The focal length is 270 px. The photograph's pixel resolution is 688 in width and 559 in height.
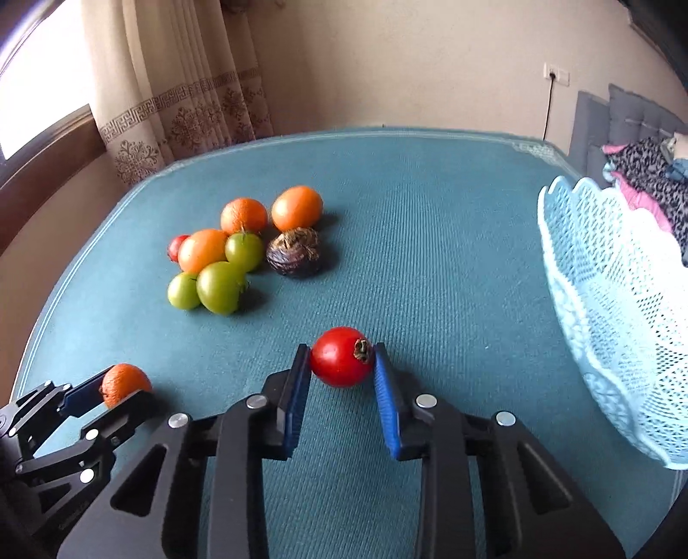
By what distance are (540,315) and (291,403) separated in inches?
6.09

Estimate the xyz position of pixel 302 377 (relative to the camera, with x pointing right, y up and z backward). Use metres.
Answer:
(-0.014, -0.035, -0.094)

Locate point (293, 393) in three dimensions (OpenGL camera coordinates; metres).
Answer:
(-0.016, -0.037, -0.083)

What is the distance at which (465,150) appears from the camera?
0.292 meters

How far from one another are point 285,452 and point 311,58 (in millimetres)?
1419

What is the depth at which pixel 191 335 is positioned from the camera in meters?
0.159

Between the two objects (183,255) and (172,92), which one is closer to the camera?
(183,255)

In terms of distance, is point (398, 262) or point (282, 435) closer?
point (282, 435)

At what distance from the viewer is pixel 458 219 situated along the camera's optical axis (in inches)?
7.93

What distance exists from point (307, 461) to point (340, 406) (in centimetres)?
3.3

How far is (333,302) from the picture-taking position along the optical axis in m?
0.164

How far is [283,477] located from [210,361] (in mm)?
83

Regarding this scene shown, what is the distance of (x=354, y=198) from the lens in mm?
237

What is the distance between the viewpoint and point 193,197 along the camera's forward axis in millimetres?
292

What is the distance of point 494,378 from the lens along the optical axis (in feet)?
0.384

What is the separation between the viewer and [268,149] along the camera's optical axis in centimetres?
36.6

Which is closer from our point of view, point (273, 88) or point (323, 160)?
point (323, 160)
